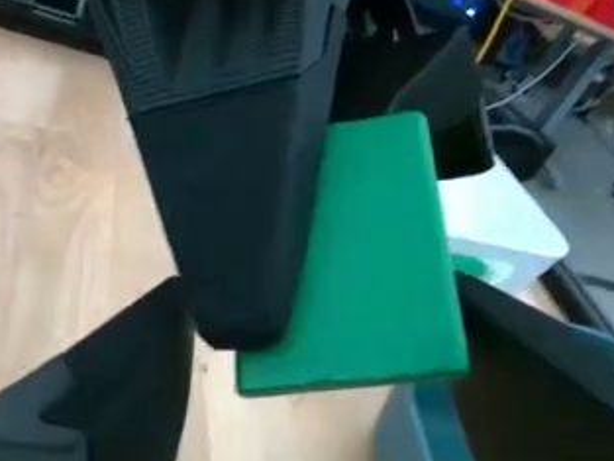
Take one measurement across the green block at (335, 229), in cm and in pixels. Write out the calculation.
Real size ≈ 3.5 cm
Opposite edges: (325, 138), (354, 386)
Apparent size = √((354 - 325)² + (386 - 138)²) = 250 px
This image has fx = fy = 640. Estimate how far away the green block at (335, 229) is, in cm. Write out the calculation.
Distance = focal length · real size / apparent size = 640 · 3.5 / 250 = 9.0 cm
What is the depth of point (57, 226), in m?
0.342
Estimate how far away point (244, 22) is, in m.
0.089
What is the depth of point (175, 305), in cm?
9.2
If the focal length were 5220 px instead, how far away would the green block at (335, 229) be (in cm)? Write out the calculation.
Distance = focal length · real size / apparent size = 5220 · 3.5 / 250 = 73.1 cm
